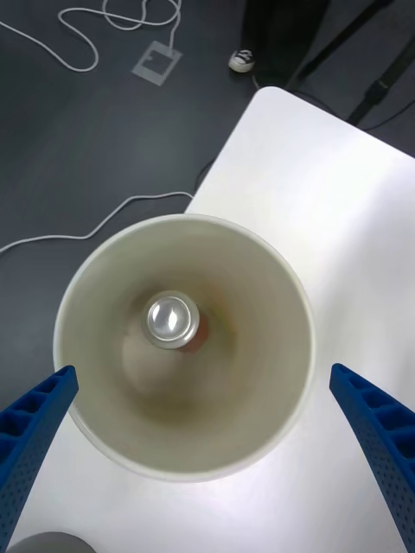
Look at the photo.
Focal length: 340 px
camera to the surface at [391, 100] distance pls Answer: 176.4 centimetres
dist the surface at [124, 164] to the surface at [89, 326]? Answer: 127.9 centimetres
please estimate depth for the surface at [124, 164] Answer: 144.3 centimetres
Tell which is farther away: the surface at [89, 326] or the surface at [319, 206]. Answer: The surface at [319, 206]
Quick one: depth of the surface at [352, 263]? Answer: 58.4 centimetres
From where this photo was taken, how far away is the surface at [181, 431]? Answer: 32.9 centimetres
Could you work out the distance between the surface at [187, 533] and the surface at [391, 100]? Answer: 208.6 centimetres
